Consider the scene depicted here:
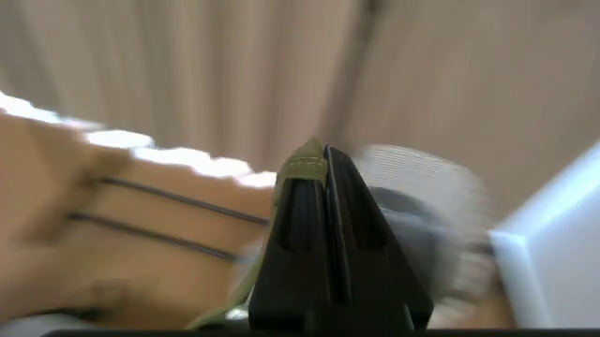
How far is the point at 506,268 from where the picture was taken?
1.011 m

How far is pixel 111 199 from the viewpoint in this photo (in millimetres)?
1004

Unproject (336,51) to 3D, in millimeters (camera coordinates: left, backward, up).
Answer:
(-90, -735, 286)

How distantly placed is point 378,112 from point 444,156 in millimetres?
265

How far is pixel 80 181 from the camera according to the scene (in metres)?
1.021

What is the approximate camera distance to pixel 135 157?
110.8 cm

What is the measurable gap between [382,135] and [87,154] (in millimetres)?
1030

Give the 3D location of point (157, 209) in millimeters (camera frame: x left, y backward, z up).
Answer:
(473, -1019, -134)

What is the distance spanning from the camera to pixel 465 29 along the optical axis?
2.200 ft

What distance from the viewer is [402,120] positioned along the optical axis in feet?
2.818

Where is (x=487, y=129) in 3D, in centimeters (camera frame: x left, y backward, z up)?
(-52.1, -84.0, 11.0)

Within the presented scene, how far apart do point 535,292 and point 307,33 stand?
993 millimetres

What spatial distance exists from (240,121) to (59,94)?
55.8 centimetres

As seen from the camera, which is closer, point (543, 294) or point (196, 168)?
point (543, 294)

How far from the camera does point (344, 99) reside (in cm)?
83.3

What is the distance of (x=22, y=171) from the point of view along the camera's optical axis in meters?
1.013

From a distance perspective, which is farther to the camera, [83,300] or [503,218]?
[503,218]

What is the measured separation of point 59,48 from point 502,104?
1.195 meters

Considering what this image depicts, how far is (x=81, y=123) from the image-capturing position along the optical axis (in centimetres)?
102.4

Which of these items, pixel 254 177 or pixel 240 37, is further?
pixel 254 177

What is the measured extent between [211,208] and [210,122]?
303mm
